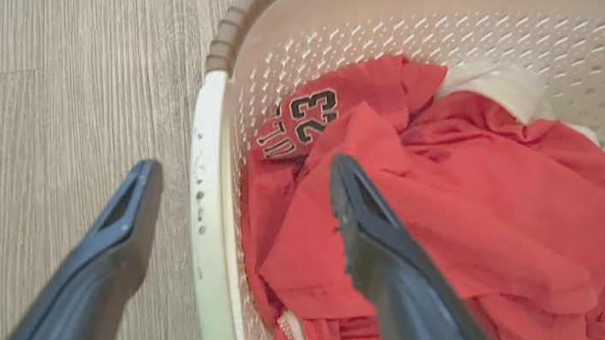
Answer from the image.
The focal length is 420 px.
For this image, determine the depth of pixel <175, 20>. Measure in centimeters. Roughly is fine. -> Roughly 32 cm.
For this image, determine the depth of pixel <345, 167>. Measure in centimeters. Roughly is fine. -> Roughly 10 cm.
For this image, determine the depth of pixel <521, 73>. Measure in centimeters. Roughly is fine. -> Roughly 29 cm.
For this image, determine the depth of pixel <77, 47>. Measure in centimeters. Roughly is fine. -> Roughly 30 cm.
